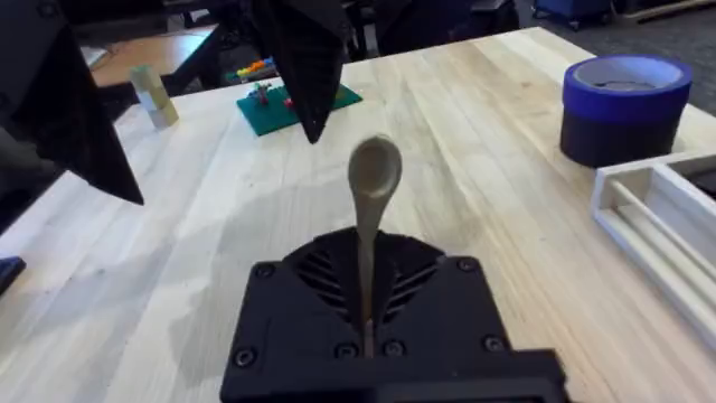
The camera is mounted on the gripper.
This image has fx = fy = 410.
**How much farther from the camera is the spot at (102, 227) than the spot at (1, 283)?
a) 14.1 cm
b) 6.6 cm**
b

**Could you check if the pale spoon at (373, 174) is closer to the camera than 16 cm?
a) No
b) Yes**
a

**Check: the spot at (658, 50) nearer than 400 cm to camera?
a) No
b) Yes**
b

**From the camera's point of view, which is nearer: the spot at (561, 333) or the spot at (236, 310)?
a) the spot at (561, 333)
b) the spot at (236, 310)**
a

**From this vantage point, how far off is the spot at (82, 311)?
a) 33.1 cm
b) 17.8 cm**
a

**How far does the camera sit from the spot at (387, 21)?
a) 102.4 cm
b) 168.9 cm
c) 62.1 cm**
b

